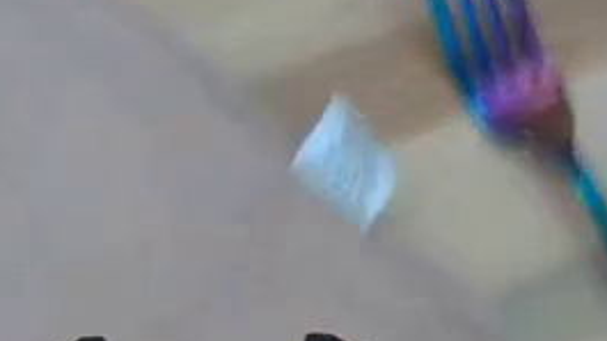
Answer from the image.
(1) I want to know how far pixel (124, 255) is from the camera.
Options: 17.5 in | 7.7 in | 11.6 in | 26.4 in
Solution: 7.7 in
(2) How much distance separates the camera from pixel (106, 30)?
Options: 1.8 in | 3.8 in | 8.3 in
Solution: 8.3 in
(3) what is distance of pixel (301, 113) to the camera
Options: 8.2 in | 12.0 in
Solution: 8.2 in
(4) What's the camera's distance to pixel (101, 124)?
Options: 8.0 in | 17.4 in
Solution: 8.0 in
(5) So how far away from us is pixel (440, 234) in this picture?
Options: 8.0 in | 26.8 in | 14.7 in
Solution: 8.0 in
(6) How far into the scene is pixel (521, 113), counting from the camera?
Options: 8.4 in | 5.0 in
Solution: 8.4 in
